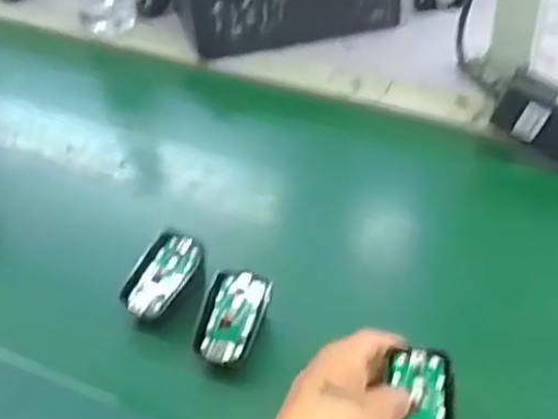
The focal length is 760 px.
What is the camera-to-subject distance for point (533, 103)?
0.66 metres

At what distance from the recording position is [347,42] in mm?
872

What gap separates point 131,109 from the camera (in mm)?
1003

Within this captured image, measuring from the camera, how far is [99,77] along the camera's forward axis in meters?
0.98

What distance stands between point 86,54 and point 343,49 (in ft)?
1.05

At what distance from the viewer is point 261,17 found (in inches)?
33.03

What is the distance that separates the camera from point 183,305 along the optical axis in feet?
1.93

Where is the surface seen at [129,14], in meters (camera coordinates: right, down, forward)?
(-0.174, -0.227, 0.930)

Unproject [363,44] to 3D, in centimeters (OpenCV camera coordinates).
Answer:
(9.6, -18.4, 87.0)

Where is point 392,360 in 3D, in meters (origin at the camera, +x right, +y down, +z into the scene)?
(0.073, 0.098, 0.483)

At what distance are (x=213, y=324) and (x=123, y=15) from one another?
510 millimetres

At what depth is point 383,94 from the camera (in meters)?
0.78

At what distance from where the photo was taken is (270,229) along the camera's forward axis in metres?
1.38

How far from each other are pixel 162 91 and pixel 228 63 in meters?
0.19

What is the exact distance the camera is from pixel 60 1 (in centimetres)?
97.4
